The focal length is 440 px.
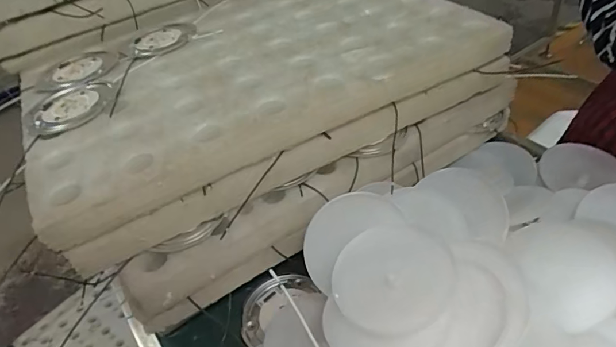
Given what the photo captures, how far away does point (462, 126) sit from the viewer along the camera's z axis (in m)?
0.58

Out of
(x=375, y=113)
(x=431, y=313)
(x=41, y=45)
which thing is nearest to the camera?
(x=431, y=313)

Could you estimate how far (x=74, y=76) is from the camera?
1.851 ft

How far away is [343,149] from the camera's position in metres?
0.49

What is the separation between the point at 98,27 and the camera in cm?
65.4

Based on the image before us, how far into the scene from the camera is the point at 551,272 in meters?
0.41

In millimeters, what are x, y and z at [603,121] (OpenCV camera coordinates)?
(431, -76, 639)

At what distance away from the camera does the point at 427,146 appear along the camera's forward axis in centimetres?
55.8

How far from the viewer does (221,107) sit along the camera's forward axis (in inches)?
18.06

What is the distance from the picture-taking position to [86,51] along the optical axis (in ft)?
2.04

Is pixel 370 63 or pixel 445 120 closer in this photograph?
pixel 370 63

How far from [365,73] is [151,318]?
1.114 feet

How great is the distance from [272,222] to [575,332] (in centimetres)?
29.3

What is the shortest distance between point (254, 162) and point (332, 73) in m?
0.13

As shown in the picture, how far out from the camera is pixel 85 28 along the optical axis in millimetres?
643

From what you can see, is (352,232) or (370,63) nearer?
(352,232)

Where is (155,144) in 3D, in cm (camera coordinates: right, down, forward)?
(-15.0, -2.9, 43.0)

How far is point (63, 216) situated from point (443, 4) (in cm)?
52.7

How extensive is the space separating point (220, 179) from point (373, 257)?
0.550 feet

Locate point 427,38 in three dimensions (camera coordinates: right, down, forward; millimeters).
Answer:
(144, -162, 524)

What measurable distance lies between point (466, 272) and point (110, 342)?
48.60 inches

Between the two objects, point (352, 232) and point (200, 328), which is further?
point (200, 328)

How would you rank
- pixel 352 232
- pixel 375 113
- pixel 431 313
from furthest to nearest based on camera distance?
pixel 375 113
pixel 352 232
pixel 431 313
